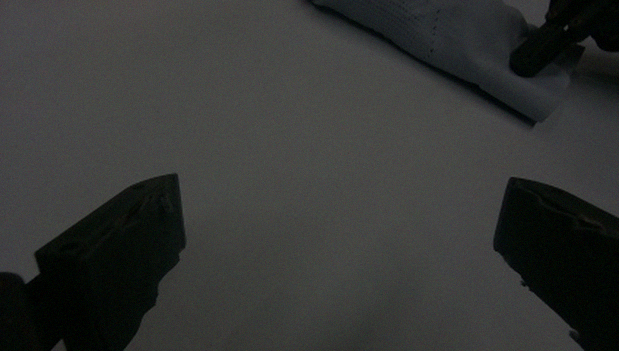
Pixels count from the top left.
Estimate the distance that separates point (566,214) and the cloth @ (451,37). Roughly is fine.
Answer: roughly 245 mm
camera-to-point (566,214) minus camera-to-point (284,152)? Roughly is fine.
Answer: roughly -125 mm
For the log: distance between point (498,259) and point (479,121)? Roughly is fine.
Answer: roughly 120 mm
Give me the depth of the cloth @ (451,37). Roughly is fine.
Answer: roughly 267 mm
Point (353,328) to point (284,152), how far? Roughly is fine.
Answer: roughly 104 mm
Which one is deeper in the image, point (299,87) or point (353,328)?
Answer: point (299,87)
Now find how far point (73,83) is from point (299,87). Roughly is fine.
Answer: roughly 152 mm
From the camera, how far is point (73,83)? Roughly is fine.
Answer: roughly 208 mm
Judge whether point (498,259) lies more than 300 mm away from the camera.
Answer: no
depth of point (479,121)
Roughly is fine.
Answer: roughly 241 mm
